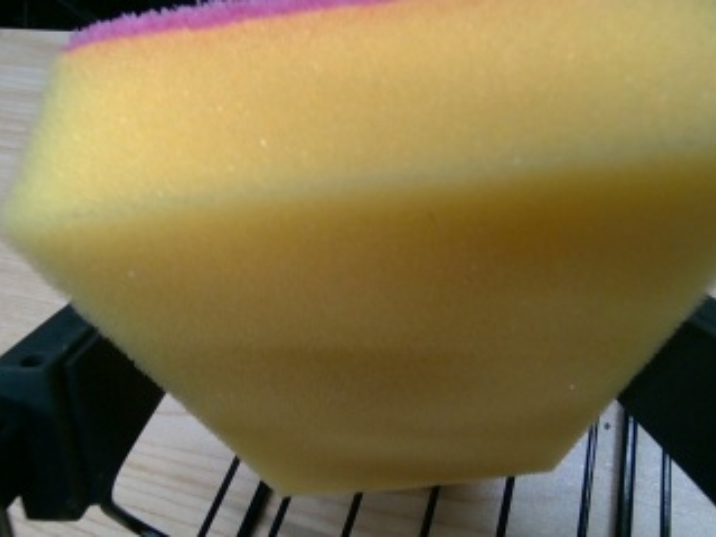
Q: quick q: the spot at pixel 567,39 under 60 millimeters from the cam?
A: Yes.
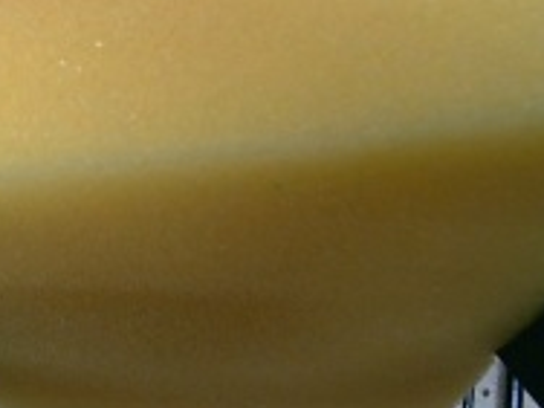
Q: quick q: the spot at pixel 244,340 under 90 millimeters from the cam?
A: Yes.
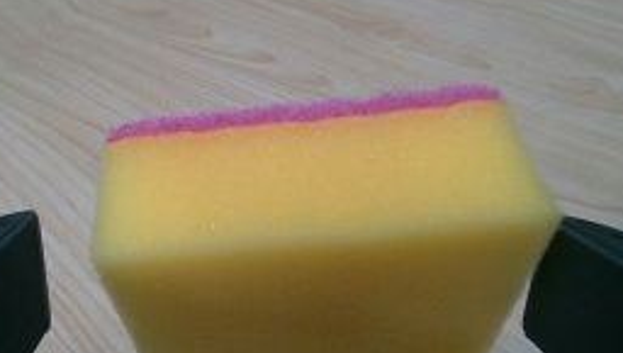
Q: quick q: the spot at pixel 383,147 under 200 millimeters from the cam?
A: Yes.
